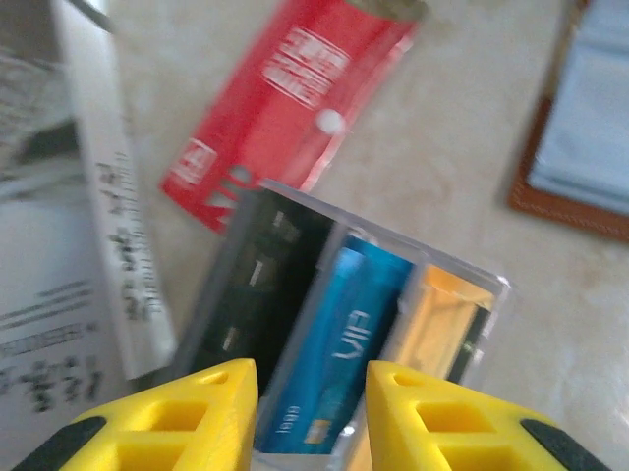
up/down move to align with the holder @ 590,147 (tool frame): Up 3.3 cm.
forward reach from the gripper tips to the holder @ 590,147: 10.4 cm.
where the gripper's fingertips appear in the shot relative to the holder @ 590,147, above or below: Below.
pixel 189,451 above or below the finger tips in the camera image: Below.
